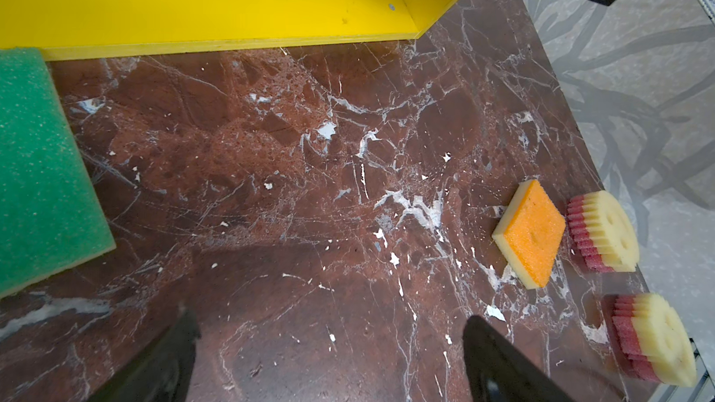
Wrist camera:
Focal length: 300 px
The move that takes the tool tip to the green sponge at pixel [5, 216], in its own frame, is 153 mm left, 4 mm up and 57 mm forward.
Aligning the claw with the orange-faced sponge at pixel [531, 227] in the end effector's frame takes 241 mm right and 129 mm down.
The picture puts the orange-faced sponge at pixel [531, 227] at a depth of 347 mm.
